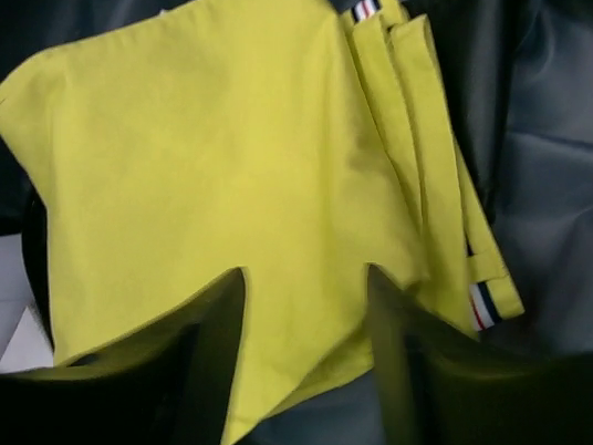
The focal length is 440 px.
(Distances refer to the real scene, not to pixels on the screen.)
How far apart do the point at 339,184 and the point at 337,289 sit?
53 mm

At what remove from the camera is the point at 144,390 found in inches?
2.53

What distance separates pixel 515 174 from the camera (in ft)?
0.775

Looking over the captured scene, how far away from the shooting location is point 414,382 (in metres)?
0.070

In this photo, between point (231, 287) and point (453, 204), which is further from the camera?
point (453, 204)

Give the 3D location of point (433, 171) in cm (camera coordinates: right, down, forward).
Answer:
(6.4, -2.4, 20.2)

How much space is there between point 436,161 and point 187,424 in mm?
161

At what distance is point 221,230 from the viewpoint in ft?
0.848

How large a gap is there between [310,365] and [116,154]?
174 millimetres

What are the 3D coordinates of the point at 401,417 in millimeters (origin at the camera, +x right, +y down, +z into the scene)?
(20, 37, 83)

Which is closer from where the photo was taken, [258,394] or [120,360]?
[120,360]

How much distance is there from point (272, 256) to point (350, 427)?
133mm

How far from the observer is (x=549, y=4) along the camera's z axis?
21.0cm

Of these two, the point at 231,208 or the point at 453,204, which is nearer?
the point at 453,204

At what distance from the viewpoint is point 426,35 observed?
0.219 metres

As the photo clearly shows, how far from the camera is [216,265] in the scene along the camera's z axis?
25.9 cm

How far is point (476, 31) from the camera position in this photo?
218 mm

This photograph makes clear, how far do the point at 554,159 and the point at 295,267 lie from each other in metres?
0.152

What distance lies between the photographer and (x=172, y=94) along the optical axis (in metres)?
0.272

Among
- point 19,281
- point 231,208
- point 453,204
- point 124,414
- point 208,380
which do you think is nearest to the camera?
point 124,414

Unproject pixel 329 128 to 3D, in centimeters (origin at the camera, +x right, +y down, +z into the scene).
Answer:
(1.8, -5.0, 23.2)

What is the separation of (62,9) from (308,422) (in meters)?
0.379

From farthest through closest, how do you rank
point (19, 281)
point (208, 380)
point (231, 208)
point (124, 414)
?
point (19, 281) → point (231, 208) → point (208, 380) → point (124, 414)
